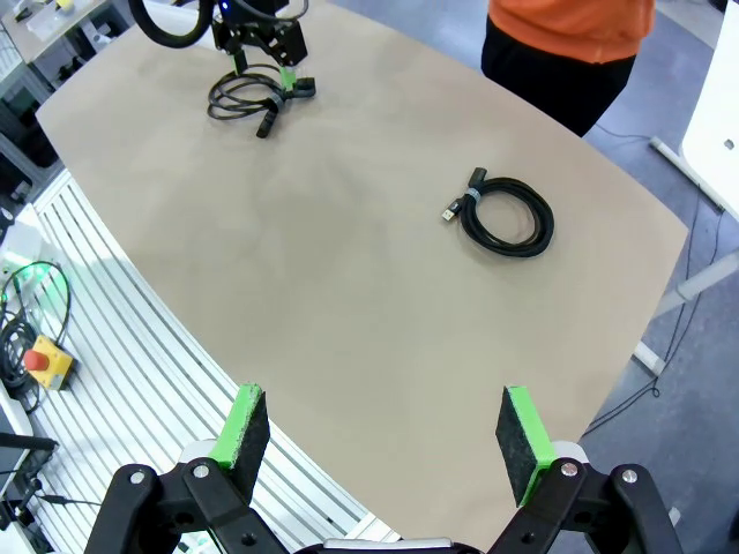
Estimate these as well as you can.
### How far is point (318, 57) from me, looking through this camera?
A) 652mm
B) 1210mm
A

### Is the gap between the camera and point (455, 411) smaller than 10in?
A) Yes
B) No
B

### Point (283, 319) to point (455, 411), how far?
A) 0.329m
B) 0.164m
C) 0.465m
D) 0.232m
D

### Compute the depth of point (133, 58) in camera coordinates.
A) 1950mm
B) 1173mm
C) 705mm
C

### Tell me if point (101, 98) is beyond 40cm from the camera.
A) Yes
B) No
A

